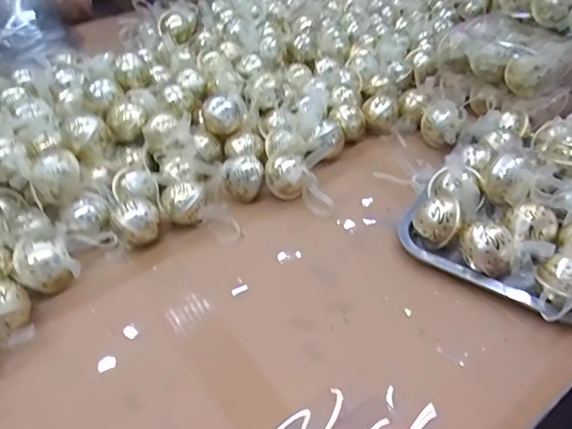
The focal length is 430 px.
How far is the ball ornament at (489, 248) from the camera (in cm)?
43.8
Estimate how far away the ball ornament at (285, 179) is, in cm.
53.9
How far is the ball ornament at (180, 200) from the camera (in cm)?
50.7
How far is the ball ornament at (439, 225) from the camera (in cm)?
46.7
